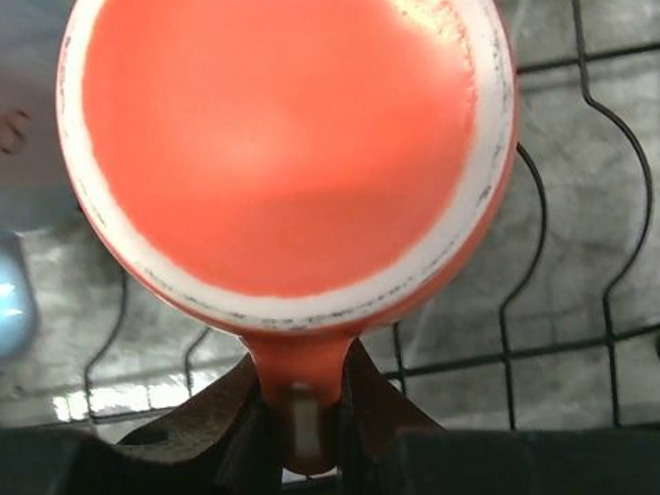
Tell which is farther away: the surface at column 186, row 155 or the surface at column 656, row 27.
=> The surface at column 656, row 27 is the farther one.
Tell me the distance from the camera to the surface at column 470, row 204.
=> Close to 6.6cm.
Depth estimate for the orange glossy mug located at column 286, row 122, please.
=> Looks like 6.6cm.
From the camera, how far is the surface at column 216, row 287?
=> Maybe 6.8cm.
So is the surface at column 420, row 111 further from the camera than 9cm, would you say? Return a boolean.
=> false
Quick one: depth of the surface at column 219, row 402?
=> 9.0cm, roughly.
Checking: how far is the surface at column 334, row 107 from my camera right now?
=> The surface at column 334, row 107 sits about 6.6cm away.
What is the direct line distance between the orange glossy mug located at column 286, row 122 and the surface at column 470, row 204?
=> Somewhere around 2.4cm.
